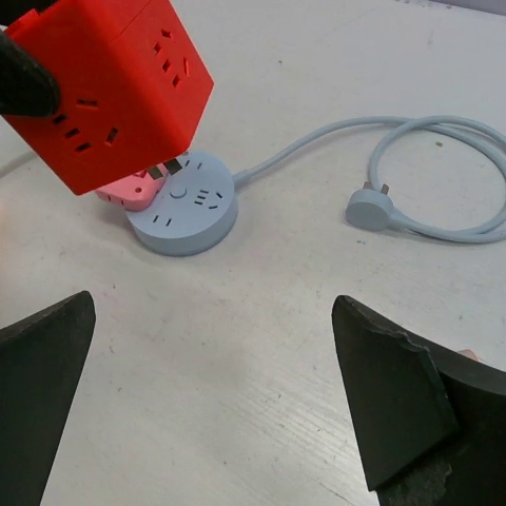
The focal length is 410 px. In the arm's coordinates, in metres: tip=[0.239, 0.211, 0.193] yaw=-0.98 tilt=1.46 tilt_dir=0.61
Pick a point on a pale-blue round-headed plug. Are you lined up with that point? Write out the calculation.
Pale-blue round-headed plug: at (368, 206)
Spot straight below the gripper: (252, 414)
Gap right in the image ≈ 0.102 m
Gap up in the image ≈ 0.152 m
Image right, in the arm's axes = (cos(yaw), sin(yaw)) = (cos(-0.98), sin(-0.98)) = (0.557, -0.830)
Image up, in the arm's axes = (-sin(yaw), cos(yaw)) = (0.830, 0.557)
Move = gap right · image right + gap up · image up = 0.102 · (0.557, -0.830) + 0.152 · (0.830, 0.557) = (0.183, 0.000) m
Target = tip + move = (0.239, 0.211) + (0.183, 0.000) = (0.422, 0.211) m
Length of the move = √(0.183² + 0.000²) = 0.183 m
Lined up (within 0.02 m)? 0.183 ≥ 0.02, so no
